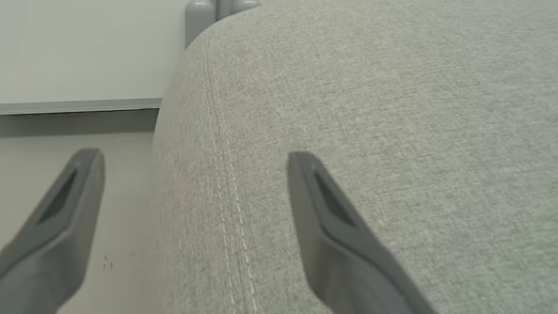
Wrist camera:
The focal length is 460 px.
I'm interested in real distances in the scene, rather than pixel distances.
The spot at (208, 49) and the spot at (5, 147): distance? 0.520 m
Which is nearer in depth, the spot at (208, 49) or the spot at (550, 199)? the spot at (550, 199)
The spot at (121, 0) or the spot at (4, 290): which one is nearer the camera? the spot at (4, 290)
